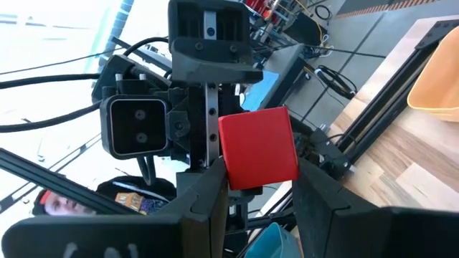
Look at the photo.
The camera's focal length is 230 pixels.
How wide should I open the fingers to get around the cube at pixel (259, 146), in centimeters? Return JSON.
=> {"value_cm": 3.0}
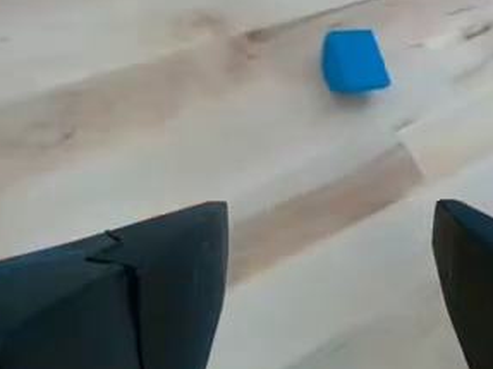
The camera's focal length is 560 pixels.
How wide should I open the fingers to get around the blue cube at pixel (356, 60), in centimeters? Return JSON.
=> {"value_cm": 3.8}
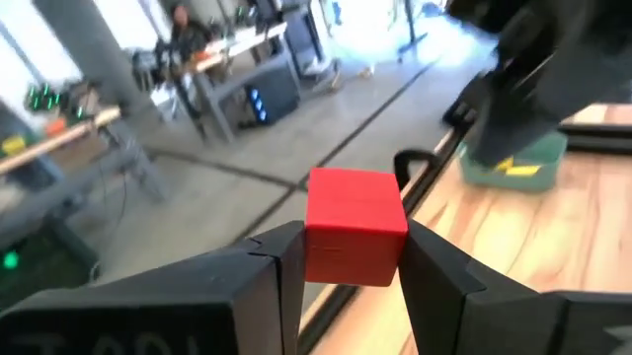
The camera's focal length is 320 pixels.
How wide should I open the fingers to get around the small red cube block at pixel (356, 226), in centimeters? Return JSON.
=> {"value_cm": 3.1}
